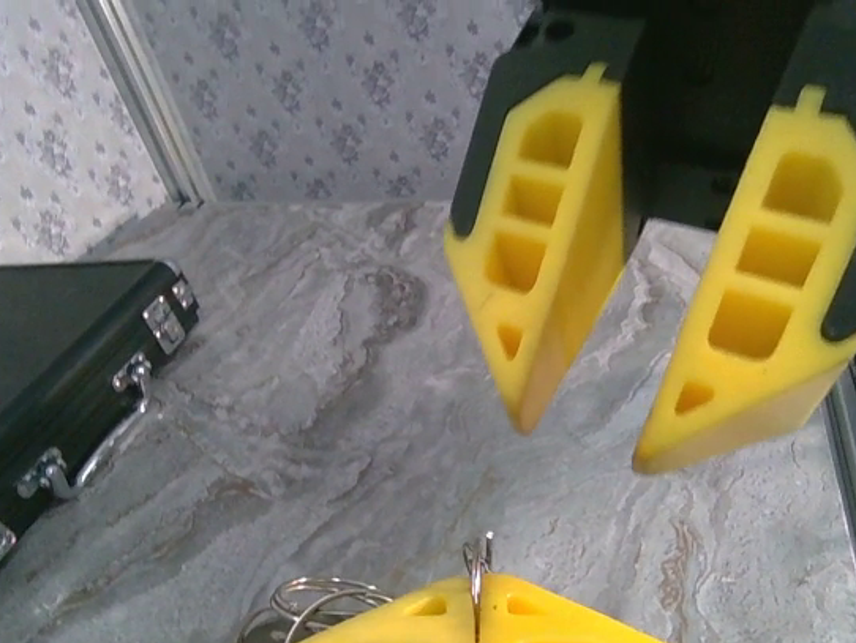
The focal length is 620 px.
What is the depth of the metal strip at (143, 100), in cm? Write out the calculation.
Physical span ≈ 5.4 cm
Opposite edges: (128, 108), (168, 89)
Span in pixels = √((168 − 128)² + (108 − 89)²) = 44 px
Distance from the camera = focal length × physical span ÷ span in pixels = 620 × 5.4 ÷ 44 = 76.1 cm
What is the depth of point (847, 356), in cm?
9.3
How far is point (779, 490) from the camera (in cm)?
33.5
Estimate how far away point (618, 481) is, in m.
0.355
